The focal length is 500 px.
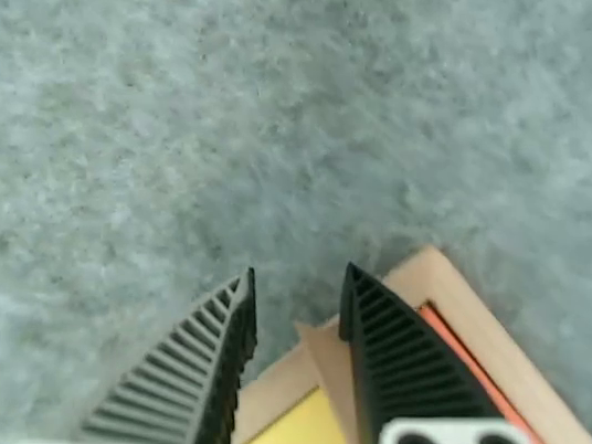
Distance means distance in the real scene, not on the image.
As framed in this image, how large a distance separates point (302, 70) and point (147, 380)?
0.083m

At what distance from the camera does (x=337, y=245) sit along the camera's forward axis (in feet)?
0.418

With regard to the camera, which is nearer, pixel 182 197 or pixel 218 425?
pixel 218 425

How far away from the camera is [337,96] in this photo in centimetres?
12.8

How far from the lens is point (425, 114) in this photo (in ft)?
0.421

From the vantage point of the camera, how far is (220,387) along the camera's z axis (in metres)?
0.090

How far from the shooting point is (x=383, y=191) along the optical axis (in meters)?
0.128

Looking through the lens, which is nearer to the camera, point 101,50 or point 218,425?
point 218,425

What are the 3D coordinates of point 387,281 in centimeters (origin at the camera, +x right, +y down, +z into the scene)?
(2.2, 1.4, 12.1)

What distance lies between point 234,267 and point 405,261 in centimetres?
4.3

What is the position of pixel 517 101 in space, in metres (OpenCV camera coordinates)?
(0.057, -0.031, 0.128)

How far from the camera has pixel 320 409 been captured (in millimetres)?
119

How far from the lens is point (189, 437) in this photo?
7.6 centimetres

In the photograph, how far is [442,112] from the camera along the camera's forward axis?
128mm

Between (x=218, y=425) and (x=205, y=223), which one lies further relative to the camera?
(x=205, y=223)

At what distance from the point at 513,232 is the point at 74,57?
0.120m

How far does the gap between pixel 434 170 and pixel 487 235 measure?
2.1 centimetres

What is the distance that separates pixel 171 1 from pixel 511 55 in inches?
3.48

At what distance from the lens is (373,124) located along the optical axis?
0.128m

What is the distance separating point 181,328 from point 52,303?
4.7cm

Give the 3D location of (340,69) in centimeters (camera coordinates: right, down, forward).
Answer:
(1.2, -3.9, 12.9)
